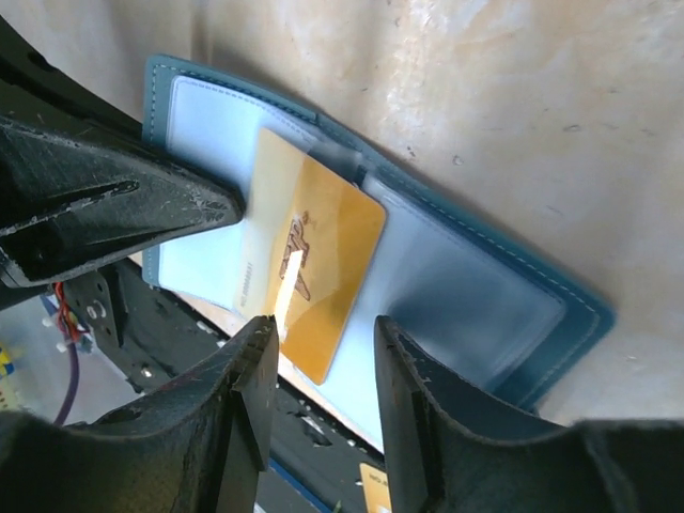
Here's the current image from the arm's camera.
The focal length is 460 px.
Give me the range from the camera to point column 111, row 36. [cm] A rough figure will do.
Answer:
20 centimetres.
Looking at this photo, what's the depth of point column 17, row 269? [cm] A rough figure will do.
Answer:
15 centimetres.
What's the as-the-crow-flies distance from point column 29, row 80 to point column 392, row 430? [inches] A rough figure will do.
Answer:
6 inches.
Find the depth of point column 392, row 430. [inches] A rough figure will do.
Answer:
4 inches.
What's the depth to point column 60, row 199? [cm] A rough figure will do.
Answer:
15 centimetres.
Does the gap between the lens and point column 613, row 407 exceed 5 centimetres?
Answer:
Yes.
